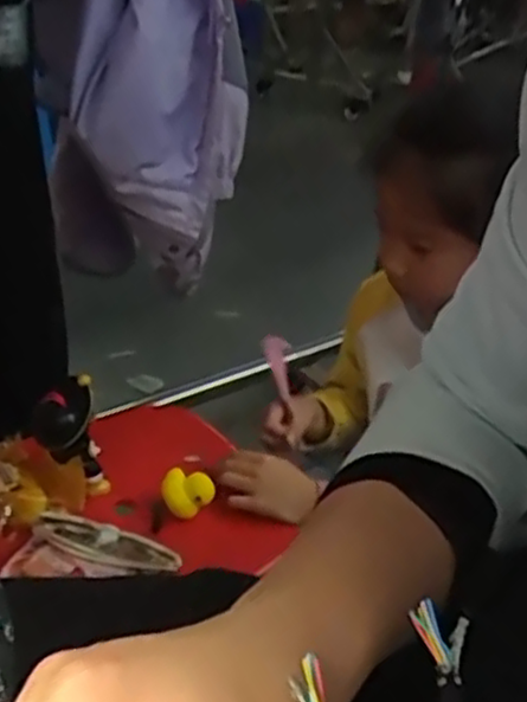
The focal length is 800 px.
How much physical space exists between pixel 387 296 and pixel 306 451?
208 millimetres

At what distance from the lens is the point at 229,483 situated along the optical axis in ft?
2.445

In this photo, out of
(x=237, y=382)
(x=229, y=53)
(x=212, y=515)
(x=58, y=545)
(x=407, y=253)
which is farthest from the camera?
(x=237, y=382)

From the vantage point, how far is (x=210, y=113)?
915 millimetres

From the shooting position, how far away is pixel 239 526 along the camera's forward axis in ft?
2.377

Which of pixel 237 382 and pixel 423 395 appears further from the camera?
pixel 237 382

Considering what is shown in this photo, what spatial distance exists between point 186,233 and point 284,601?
75.6cm

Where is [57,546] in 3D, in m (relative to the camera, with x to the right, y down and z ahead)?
(-0.172, 0.163, 0.662)

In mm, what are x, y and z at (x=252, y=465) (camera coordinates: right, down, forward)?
(-10, 108, 754)

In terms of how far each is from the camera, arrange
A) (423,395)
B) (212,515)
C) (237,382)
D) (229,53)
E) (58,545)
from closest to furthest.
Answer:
(423,395), (58,545), (212,515), (229,53), (237,382)

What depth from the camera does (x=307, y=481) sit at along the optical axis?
0.744m

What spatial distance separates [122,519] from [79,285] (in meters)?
0.756

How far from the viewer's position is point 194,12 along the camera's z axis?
2.900 feet

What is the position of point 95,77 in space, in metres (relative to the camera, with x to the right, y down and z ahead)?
(-0.186, -0.302, 0.875)

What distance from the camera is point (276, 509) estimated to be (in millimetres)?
726

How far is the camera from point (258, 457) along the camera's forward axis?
759mm

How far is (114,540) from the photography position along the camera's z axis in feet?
2.195

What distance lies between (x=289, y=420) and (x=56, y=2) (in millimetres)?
517

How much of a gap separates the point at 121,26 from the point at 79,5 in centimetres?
8.6

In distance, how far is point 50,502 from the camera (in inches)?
27.84

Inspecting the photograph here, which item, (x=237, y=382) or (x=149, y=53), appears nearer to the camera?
(x=149, y=53)

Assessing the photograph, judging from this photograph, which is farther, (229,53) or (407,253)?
(229,53)

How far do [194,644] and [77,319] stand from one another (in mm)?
1365
